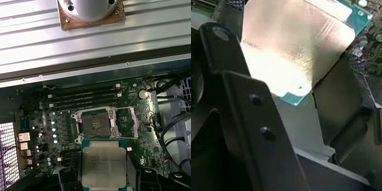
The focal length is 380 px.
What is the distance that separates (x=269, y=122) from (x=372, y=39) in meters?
0.312

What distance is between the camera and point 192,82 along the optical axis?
0.106 metres

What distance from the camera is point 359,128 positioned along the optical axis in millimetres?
124

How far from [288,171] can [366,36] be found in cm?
31.8

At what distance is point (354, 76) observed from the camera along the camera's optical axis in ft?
0.453

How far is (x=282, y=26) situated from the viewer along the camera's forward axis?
0.141m

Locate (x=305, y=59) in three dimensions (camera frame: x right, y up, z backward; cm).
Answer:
(0.7, 1.4, -14.9)

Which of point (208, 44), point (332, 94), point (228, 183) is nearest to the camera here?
point (228, 183)

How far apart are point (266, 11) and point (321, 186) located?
75 millimetres

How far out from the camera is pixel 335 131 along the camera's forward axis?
0.135m

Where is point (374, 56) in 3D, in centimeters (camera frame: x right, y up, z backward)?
(8.8, 4.0, -38.9)

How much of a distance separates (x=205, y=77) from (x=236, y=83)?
0.037ft

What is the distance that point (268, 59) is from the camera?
0.485 feet

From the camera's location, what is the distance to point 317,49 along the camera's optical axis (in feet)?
0.481

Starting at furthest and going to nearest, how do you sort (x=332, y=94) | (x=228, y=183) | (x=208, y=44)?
(x=332, y=94)
(x=208, y=44)
(x=228, y=183)

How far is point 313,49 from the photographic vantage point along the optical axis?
0.147 m

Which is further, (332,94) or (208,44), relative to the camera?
(332,94)

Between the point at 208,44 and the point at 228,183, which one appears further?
the point at 208,44

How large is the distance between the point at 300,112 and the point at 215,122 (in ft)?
0.746

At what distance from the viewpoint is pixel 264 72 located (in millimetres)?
151

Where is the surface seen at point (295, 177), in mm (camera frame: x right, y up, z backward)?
(2, -15, -72)
